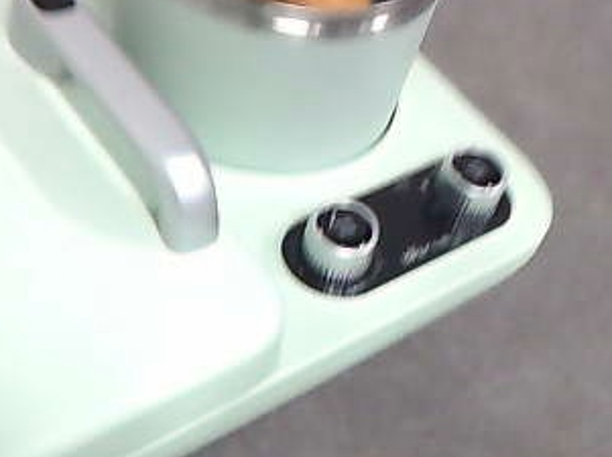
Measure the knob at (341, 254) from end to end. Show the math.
True size ≈ 3.8 cm
Edges: (341, 202), (341, 283)
Size in pixels = 283 − 202 = 81 px
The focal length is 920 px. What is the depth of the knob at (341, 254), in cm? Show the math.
Depth = focal length × true size / size in pixels = 920 × 3.8 / 81 = 43.2 cm
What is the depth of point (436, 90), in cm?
50.8
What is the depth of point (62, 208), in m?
0.37
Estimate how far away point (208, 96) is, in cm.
41.3
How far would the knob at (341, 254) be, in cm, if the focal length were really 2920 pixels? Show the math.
Depth = focal length × true size / size in pixels = 2920 × 3.8 / 81 = 137.0 cm
